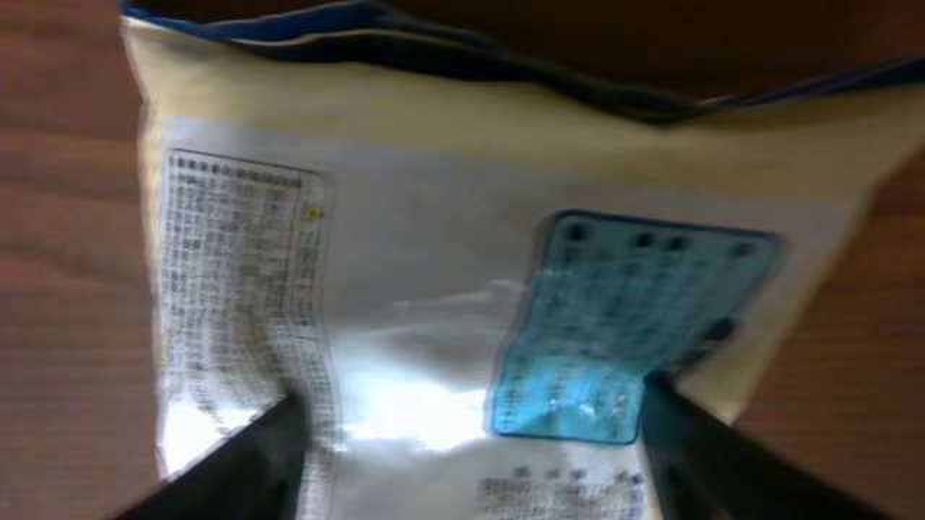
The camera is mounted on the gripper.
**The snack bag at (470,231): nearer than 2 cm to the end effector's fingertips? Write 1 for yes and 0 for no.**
0

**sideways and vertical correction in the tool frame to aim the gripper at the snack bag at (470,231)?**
0.2 cm to the right, 3.8 cm up

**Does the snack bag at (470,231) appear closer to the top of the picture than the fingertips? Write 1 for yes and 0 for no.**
1

